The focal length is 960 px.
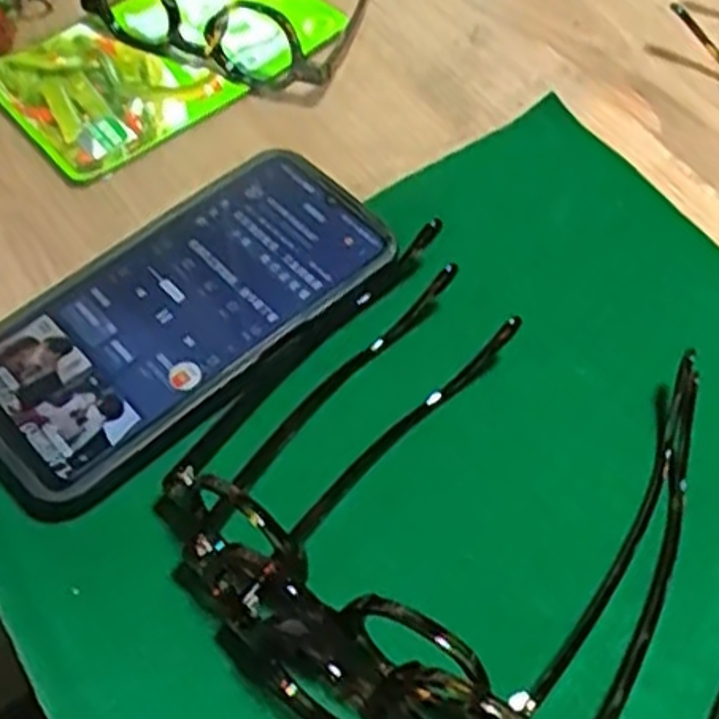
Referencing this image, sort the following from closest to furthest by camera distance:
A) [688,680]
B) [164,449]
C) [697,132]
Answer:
[688,680] < [164,449] < [697,132]

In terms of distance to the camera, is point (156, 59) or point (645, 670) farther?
point (156, 59)

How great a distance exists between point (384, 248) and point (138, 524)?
140mm

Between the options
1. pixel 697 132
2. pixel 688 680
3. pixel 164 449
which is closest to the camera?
pixel 688 680

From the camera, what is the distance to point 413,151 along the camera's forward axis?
1.413ft

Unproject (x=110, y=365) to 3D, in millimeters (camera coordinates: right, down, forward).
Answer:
(-90, 2, 350)

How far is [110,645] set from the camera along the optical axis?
30.9 cm

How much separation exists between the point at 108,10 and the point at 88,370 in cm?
23.6

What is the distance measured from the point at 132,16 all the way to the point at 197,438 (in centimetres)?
25.7

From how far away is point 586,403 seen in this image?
346 mm

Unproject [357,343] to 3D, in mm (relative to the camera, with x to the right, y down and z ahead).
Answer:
(-1, -6, 362)

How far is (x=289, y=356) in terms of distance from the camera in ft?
1.190

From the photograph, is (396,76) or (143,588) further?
(396,76)

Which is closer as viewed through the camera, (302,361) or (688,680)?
(688,680)

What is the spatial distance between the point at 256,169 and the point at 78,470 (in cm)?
14.7

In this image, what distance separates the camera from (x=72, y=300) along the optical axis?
36.3cm

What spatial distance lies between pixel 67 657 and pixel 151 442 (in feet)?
0.245

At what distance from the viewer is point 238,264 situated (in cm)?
37.6

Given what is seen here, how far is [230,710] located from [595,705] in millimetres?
111

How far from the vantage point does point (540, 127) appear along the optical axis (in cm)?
43.1

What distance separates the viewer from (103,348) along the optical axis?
13.98 inches

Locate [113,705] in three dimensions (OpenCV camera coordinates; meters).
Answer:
(-0.075, 0.106, 0.299)

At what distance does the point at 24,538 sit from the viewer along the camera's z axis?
32.6 centimetres
